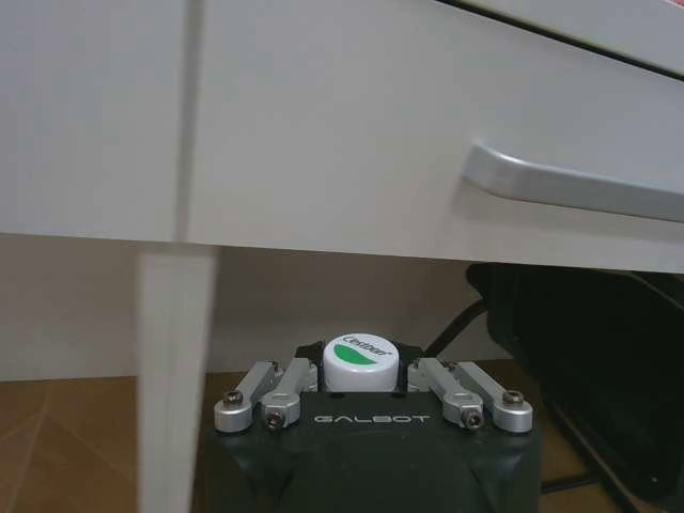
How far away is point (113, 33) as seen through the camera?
152 millimetres

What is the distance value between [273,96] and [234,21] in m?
0.031

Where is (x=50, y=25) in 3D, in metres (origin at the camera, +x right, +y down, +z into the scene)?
(-0.101, -0.083, 0.146)

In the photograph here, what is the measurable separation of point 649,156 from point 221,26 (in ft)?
0.843

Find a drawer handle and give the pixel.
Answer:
[577, 181]

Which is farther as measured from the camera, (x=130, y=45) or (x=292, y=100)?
(x=292, y=100)

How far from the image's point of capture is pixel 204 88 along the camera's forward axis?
0.168 meters

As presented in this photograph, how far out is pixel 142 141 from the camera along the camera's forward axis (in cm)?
17.2

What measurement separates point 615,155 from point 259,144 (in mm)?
213

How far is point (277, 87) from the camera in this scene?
17.4 cm

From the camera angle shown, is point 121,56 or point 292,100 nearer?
point 121,56

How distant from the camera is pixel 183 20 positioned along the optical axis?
0.156 metres

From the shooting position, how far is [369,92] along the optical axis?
18.7cm

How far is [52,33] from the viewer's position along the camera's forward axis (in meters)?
0.147

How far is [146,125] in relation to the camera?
0.169 m

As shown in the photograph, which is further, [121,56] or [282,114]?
[282,114]

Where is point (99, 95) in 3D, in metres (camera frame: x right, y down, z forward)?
(-0.092, -0.063, 0.160)
